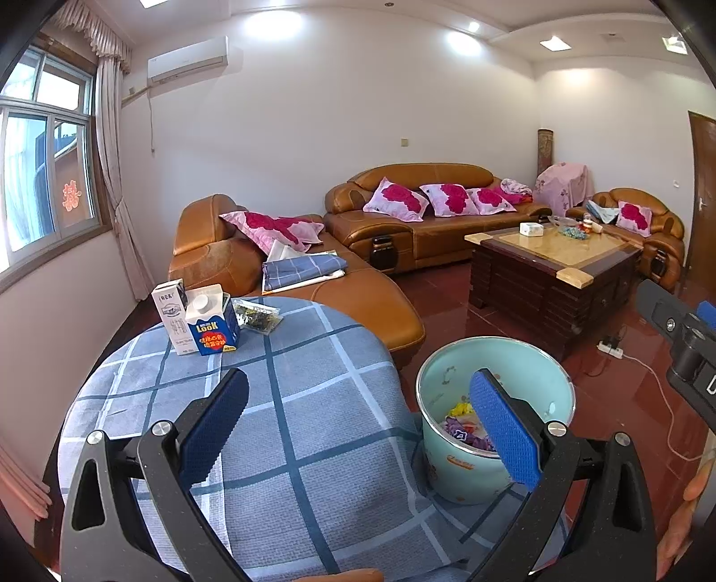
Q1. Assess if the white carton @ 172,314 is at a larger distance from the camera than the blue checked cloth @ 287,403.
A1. yep

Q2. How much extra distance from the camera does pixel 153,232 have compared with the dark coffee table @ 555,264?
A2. ~1071 mm

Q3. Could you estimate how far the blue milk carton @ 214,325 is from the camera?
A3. ~410 mm

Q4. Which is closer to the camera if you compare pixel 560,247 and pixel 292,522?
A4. pixel 292,522

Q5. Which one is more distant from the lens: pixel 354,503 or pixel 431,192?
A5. pixel 431,192

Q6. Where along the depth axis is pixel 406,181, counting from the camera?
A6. ~2463 mm

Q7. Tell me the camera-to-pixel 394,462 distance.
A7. ~233 mm

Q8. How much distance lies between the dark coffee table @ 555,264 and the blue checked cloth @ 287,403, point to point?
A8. ~1229 mm

